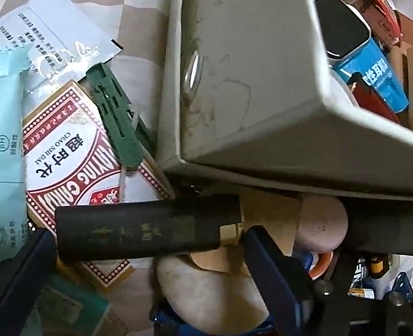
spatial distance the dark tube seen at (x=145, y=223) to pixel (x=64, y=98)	6.8 centimetres
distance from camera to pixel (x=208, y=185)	13.0 centimetres
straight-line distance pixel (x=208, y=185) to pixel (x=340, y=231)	7.7 centimetres
